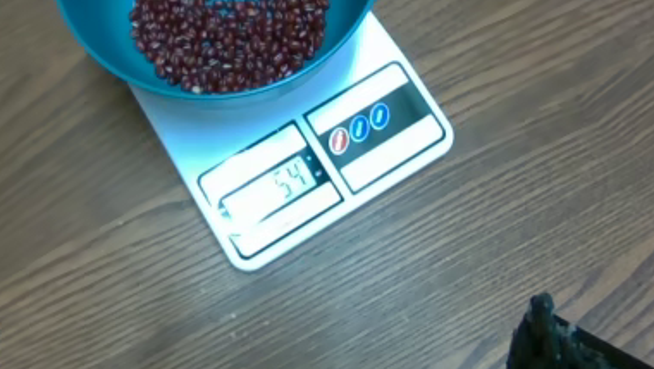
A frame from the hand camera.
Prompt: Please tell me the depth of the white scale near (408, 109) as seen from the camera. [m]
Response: 0.339 meters

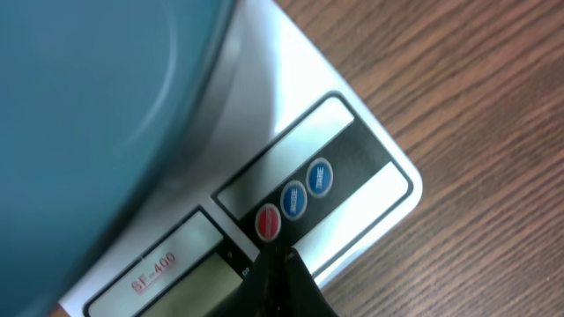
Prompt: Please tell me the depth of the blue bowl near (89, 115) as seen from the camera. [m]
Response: 0.107 meters

